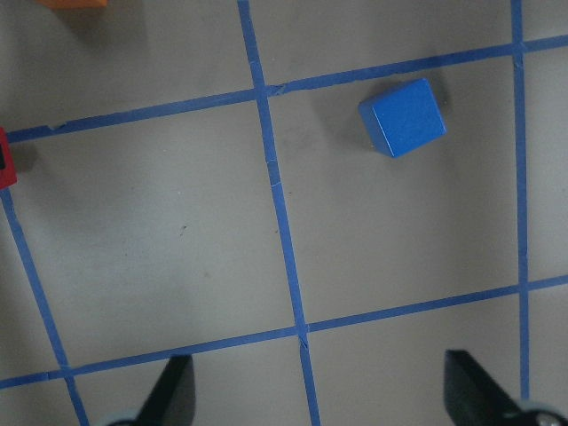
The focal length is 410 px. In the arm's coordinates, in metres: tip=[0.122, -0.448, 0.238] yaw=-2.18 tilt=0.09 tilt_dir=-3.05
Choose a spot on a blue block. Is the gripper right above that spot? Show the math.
Blue block: pixel (403, 120)
Where the gripper would land: (284, 228)
Error right in the image: about 0.094 m
Error up in the image: about 0.099 m
Image right, in the arm's axes = (cos(yaw), sin(yaw)) = (cos(-2.18), sin(-2.18)) = (-0.572, -0.820)
Image up, in the arm's axes = (-sin(yaw), cos(yaw)) = (0.820, -0.572)
Move = error right * image right + error up * image up = 0.094 * (-0.572, -0.820) + 0.099 * (0.820, -0.572) = (0.027, -0.134) m
New position = tip + move = (0.122, -0.448) + (0.027, -0.134) = (0.149, -0.582) m
Distance to move = sqrt(0.027^2 + (-0.134)^2) = 0.137 m
Lined up (within 0.02 m)? 0.137 >= 0.02, so no
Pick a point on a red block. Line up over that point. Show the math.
Red block: pixel (9, 177)
Where the gripper would land: (284, 228)
Error right in the image: about -0.242 m
Error up in the image: about 0.057 m
Image right, in the arm's axes = (cos(yaw), sin(yaw)) = (cos(-2.18), sin(-2.18)) = (-0.572, -0.820)
Image up, in the arm's axes = (-sin(yaw), cos(yaw)) = (0.820, -0.572)
Move = error right * image right + error up * image up = -0.242 * (-0.572, -0.820) + 0.057 * (0.820, -0.572) = (0.185, 0.166) m
New position = tip + move = (0.122, -0.448) + (0.185, 0.166) = (0.307, -0.282) m
Distance to move = sqrt(0.185^2 + 0.166^2) = 0.249 m
Already lined up (within 0.02 m)? 0.249 >= 0.02, so no
